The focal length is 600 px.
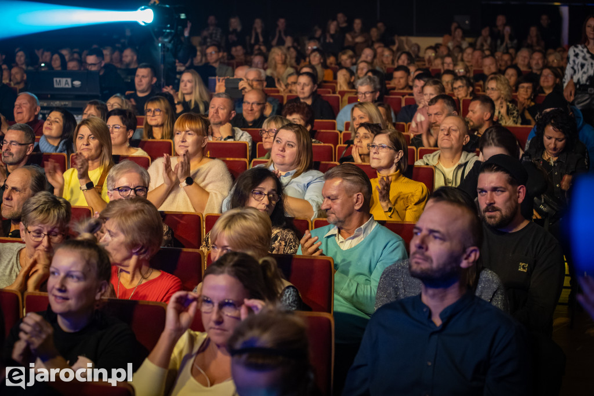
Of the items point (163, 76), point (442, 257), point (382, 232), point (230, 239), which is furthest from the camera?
point (163, 76)

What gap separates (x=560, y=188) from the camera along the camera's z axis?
366 cm

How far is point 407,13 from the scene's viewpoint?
42.5ft

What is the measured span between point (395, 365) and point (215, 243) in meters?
0.78

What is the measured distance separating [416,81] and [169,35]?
3040 millimetres

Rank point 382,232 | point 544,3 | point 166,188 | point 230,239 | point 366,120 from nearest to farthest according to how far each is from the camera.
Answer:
point 230,239, point 382,232, point 166,188, point 366,120, point 544,3

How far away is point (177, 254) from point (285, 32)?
36.0 ft

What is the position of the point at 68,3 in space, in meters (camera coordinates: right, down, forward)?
(-3.85, -3.29, 10.12)

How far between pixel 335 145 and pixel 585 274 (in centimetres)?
210

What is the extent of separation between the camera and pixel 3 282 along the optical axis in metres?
2.39

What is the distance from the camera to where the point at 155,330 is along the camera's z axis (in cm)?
183

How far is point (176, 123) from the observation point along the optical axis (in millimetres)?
3734

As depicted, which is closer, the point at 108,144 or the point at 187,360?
the point at 187,360

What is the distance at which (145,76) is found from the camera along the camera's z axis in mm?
6195

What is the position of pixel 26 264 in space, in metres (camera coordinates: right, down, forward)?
(-1.08, 0.27, 2.39)

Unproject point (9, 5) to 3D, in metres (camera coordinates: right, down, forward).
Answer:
(-3.92, -2.63, 8.19)

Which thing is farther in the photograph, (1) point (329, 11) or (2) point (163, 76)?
(1) point (329, 11)

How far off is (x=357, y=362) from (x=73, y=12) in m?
10.1

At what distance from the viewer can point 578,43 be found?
18.3 ft

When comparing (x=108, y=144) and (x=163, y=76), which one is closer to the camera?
(x=108, y=144)

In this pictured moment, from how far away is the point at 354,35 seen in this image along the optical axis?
11.1 meters

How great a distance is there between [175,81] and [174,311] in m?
6.33

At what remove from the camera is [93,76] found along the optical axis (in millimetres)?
6641
